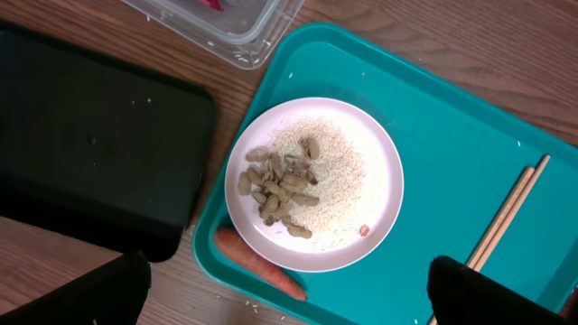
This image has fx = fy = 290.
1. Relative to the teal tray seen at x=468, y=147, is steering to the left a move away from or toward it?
Away from
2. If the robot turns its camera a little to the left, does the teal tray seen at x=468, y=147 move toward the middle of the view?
No
